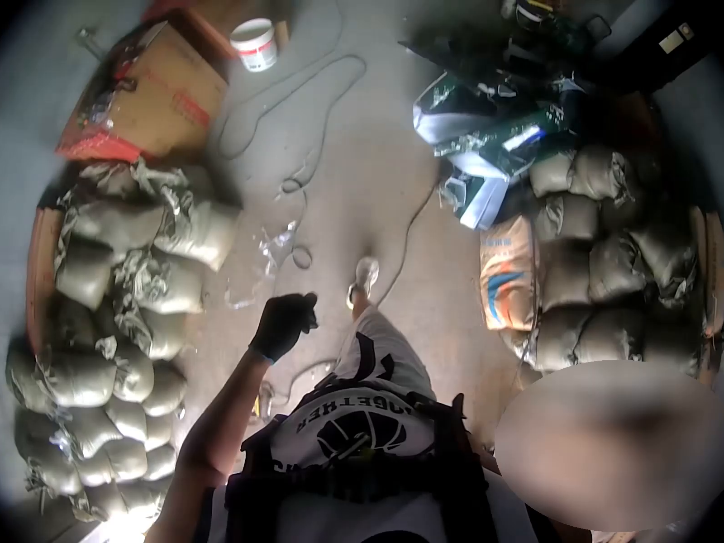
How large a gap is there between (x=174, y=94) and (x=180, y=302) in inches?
45.83

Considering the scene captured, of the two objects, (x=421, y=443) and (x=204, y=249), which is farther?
(x=204, y=249)

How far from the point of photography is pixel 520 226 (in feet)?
3.943

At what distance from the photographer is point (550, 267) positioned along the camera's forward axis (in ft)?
3.850

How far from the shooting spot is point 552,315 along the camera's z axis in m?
1.132

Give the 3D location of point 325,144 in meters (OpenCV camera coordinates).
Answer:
(-0.207, -0.731, 1.470)

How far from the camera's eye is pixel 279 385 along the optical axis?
1366mm

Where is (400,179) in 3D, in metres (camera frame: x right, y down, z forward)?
(0.213, -0.509, 1.473)

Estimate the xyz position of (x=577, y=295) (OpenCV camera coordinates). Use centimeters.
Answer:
(102.5, 11.2, 102.4)

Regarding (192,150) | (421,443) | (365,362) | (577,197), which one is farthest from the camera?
(192,150)

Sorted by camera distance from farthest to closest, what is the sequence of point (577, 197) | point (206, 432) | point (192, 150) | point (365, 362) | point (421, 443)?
point (192, 150)
point (577, 197)
point (365, 362)
point (206, 432)
point (421, 443)

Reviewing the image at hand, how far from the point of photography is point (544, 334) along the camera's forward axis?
112.8 cm

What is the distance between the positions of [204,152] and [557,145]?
78.69 inches

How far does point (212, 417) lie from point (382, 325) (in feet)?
1.788

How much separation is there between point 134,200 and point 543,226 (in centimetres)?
208.2

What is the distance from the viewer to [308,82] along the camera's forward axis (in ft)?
4.867

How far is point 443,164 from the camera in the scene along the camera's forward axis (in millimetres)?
1415

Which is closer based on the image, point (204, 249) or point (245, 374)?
point (245, 374)

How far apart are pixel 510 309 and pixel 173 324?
5.781 ft

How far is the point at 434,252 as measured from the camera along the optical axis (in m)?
1.439

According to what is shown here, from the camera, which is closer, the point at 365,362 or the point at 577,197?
the point at 365,362

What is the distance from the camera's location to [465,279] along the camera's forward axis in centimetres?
145.0

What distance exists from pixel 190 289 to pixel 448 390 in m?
1.517
